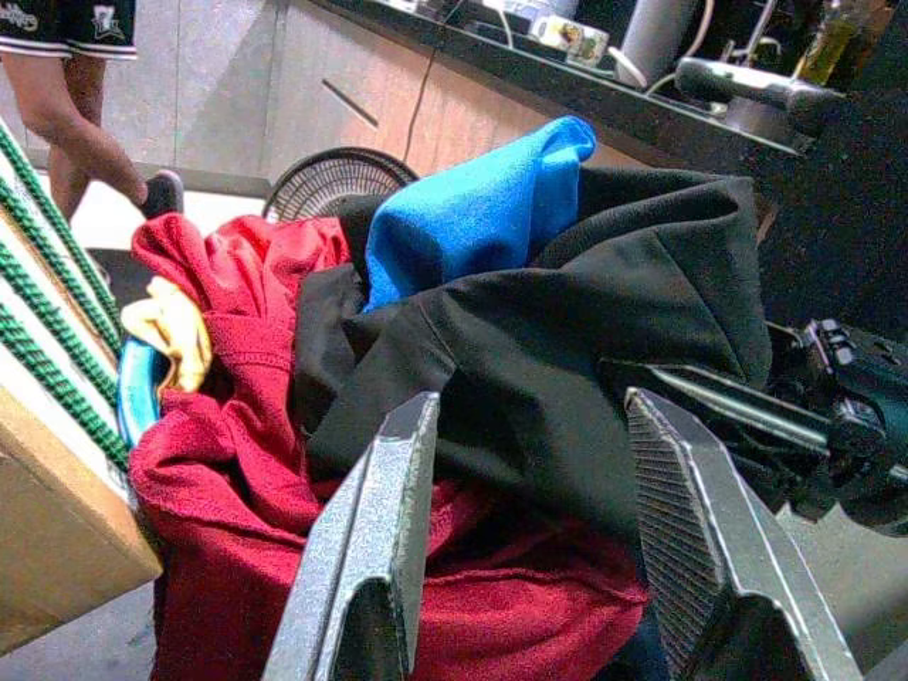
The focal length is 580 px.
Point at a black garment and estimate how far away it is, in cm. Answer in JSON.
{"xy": [650, 283], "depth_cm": 20.7}
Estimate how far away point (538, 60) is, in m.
0.823
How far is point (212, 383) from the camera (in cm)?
30.8
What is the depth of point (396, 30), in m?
1.185
